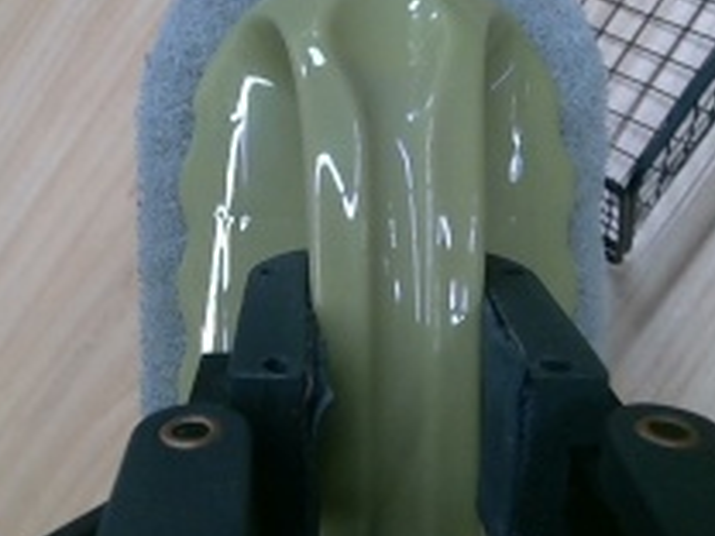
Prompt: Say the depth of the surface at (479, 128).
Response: Maybe 9.1 centimeters.

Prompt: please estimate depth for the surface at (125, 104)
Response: Maybe 35.5 centimeters.

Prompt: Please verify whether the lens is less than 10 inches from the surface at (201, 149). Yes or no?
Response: yes

